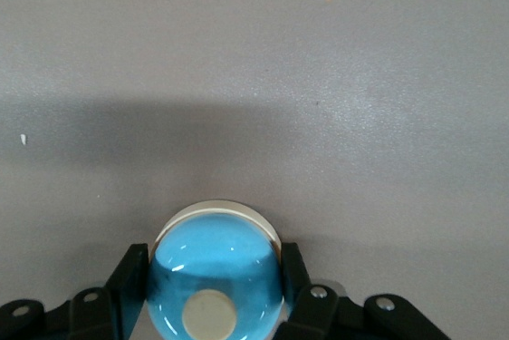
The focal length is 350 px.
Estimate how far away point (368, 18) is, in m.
0.159
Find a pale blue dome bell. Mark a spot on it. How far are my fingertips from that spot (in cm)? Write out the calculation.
Where the fingertips would meet: pixel (213, 258), depth ≈ 16.4 cm
Pale blue dome bell: pixel (215, 292), depth ≈ 12.2 cm
Forward = object depth - fingertip depth = 12.2 - 16.4 = -4.2 cm
Right of the fingertips ≈ 0.3 cm
Down from the fingertips ≈ -0.3 cm
Straight-line distance = √(forward² + right² + down²) = √((-4.2)² + 0.3² + (-0.3)²) = 4.2 cm
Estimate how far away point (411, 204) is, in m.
0.160
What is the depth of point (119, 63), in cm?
16.3
